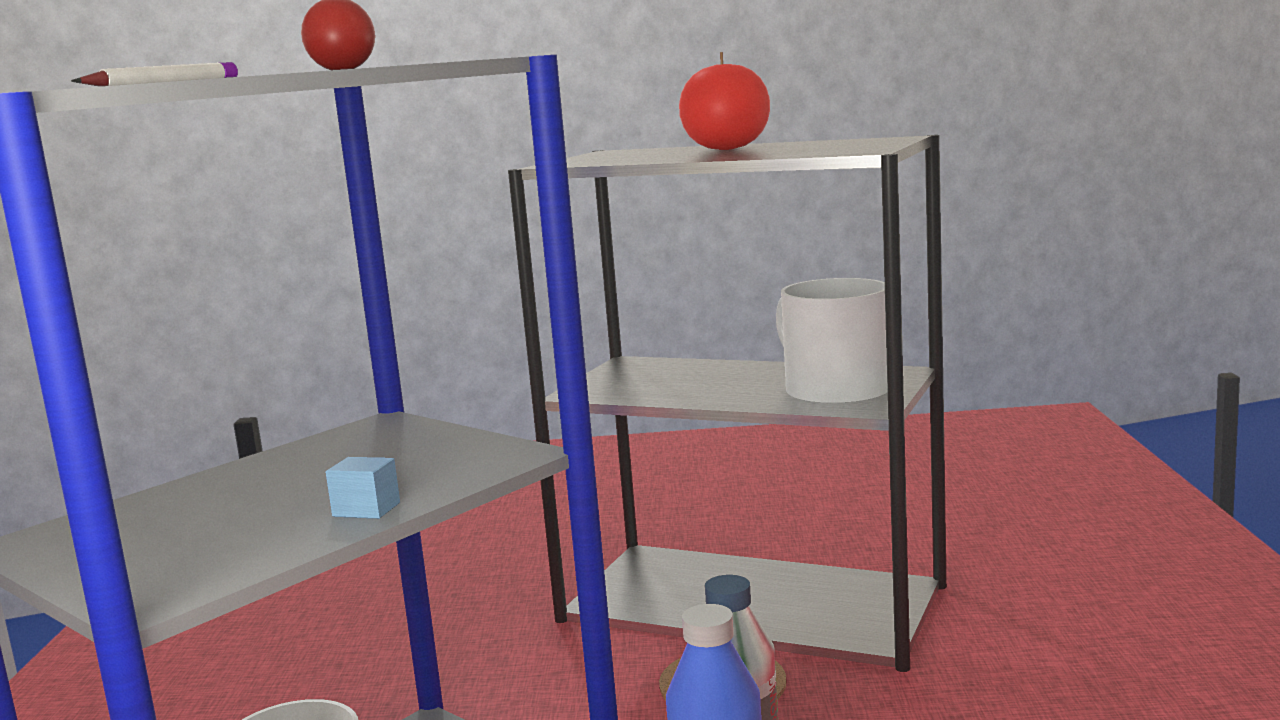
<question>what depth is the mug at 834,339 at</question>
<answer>Approximately 959 millimetres.</answer>
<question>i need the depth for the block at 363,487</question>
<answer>That's 668 millimetres.</answer>
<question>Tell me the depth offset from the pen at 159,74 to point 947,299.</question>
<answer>Point 947,299 is farther by 3274 millimetres.</answer>
